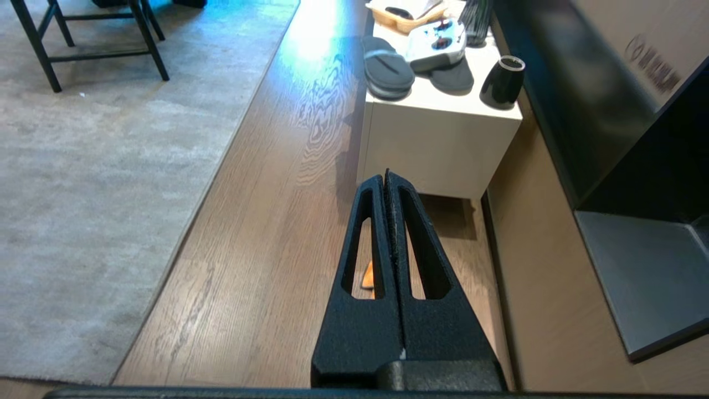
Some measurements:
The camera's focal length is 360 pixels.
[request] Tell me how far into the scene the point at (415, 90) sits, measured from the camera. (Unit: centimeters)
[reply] Approx. 88.9 centimeters
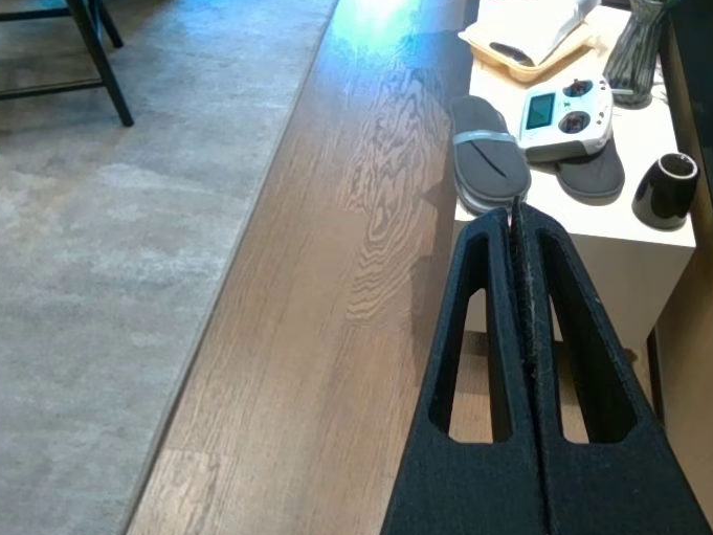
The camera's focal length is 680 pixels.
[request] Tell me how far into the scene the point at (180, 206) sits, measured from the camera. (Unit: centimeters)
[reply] Approx. 161.6 centimeters
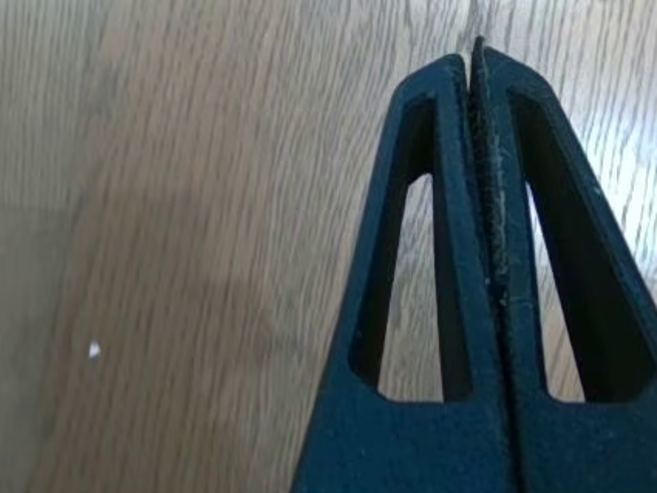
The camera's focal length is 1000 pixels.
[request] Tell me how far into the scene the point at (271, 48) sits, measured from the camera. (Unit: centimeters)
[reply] Approx. 62.8 centimeters
